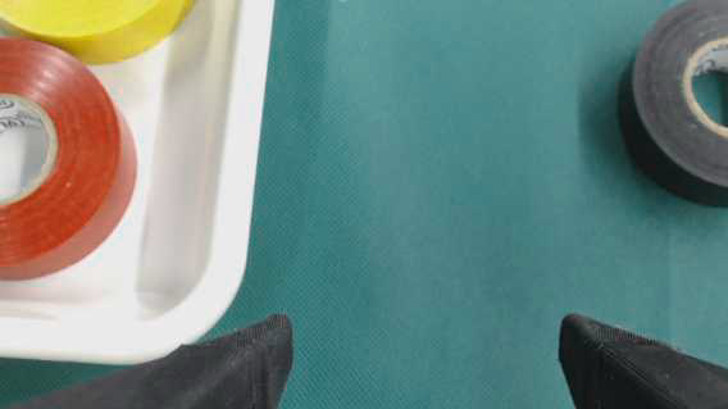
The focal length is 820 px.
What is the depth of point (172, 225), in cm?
26.6
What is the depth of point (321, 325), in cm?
26.1
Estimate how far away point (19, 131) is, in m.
0.269
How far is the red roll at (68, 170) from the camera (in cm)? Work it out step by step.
Physical span ≈ 6.6 cm
Endpoints: (68, 55), (68, 264)
Apparent span = 264 - 55 = 209 px
Distance = focal length * physical span / apparent span = 820 * 6.6 / 209 = 25.9 cm
